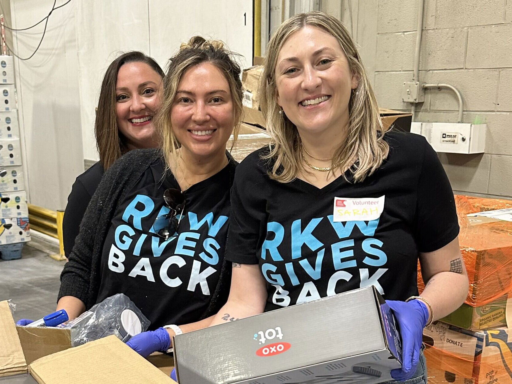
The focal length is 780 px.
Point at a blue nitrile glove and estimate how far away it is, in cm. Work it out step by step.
Position in the image: (409, 334)
Opposite edges: (407, 379), (411, 300)
Apparent span = √((411 - 407)² + (379 - 300)²) = 79 px
True span ≈ 13.7 cm
Depth = focal length · true span / apparent span = 780 · 13.7 / 79 = 135.3 cm
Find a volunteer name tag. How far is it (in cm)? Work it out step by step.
Position in the image: (357, 208)
Opposite edges: (334, 210), (383, 207)
Apparent span = √((383 - 334)² + (210 - 207)²) = 49 px
True span ≈ 9.5 cm
Depth = focal length · true span / apparent span = 780 · 9.5 / 49 = 151.2 cm
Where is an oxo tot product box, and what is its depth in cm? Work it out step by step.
Position in the image: (296, 344)
Opposite edges: (175, 358), (398, 334)
Apparent span = √((398 - 175)² + (358 - 334)²) = 224 px
True span ≈ 35.3 cm
Depth = focal length · true span / apparent span = 780 · 35.3 / 224 = 122.9 cm
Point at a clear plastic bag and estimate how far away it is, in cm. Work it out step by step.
Position in the image: (108, 321)
Opposite edges: (62, 327), (142, 314)
Apparent span = √((142 - 62)² + (327 - 314)²) = 81 px
True span ≈ 17.0 cm
Depth = focal length · true span / apparent span = 780 · 17.0 / 81 = 163.7 cm
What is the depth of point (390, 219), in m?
1.487
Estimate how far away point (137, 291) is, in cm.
173.8
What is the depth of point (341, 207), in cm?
150.4
